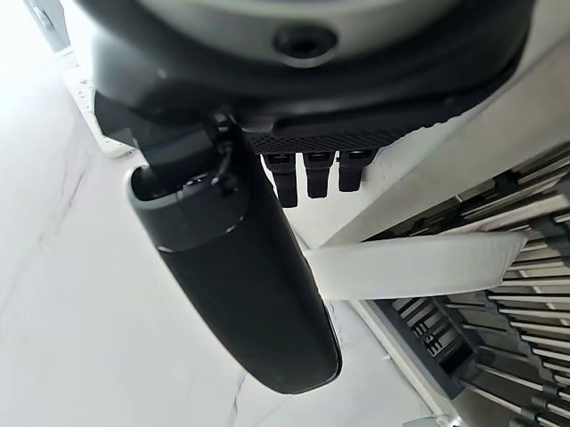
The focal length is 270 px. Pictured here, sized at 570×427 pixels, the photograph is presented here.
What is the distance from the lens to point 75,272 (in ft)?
1.513

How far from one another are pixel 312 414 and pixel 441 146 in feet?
1.575

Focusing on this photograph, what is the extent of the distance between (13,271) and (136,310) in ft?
0.731

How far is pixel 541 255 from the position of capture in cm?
14.3

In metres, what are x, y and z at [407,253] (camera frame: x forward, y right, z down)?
(0.121, 0.055, 0.013)

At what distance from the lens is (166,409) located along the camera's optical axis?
1.406 feet

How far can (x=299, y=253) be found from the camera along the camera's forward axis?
0.067 meters

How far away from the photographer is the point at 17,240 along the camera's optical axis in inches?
18.35

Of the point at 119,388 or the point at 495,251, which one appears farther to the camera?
the point at 119,388

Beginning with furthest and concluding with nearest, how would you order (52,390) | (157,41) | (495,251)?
1. (52,390)
2. (495,251)
3. (157,41)

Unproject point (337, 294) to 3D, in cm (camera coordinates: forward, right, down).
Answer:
(13.7, 2.6, 3.6)

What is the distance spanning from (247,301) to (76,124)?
627mm

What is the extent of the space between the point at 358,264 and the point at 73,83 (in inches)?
25.36

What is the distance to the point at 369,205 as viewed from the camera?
172mm

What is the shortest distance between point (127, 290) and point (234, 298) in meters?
0.482

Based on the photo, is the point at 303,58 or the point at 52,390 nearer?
the point at 303,58

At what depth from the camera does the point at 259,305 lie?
6.4cm

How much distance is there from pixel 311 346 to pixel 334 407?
1.520ft

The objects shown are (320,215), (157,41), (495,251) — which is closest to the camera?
(157,41)

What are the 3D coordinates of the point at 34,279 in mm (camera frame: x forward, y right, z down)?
(455, -427, 95)

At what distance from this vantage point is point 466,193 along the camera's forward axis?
4.74 inches

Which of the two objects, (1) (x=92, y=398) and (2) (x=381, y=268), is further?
(1) (x=92, y=398)

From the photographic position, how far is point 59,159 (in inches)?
19.55
